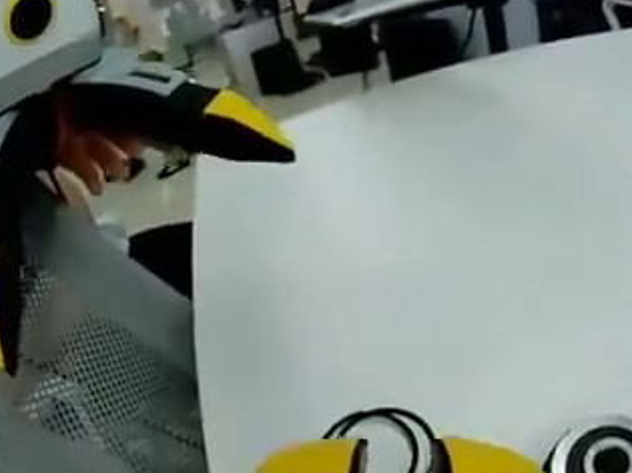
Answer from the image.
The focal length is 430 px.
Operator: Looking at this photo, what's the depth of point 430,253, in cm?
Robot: 24.2cm
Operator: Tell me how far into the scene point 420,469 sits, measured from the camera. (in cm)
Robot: 14.3cm
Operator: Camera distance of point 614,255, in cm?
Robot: 18.8cm
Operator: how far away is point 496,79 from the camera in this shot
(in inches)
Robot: 18.0in
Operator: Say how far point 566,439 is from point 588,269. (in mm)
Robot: 109mm
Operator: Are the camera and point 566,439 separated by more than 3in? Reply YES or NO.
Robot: YES
